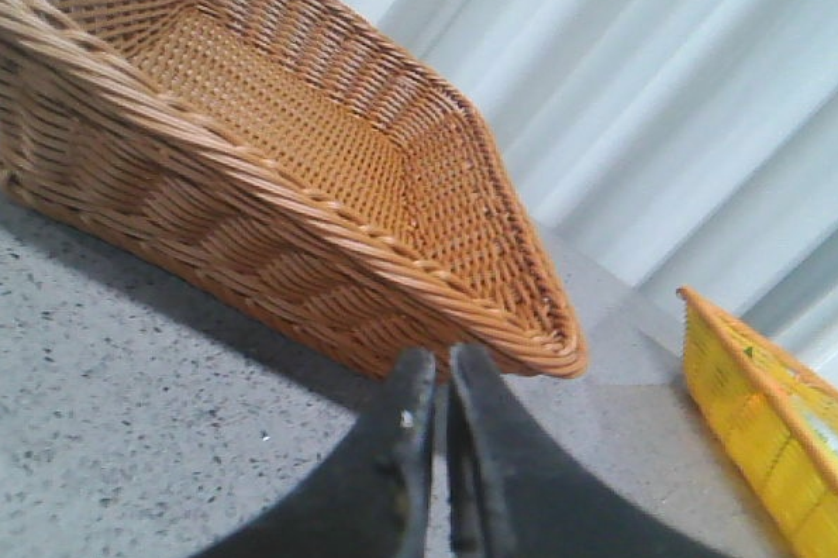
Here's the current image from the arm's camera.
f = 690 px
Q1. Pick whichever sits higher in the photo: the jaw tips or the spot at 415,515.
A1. The jaw tips.

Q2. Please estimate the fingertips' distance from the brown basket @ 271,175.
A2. About 10.0 cm.

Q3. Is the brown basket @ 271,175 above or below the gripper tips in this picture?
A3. Above.

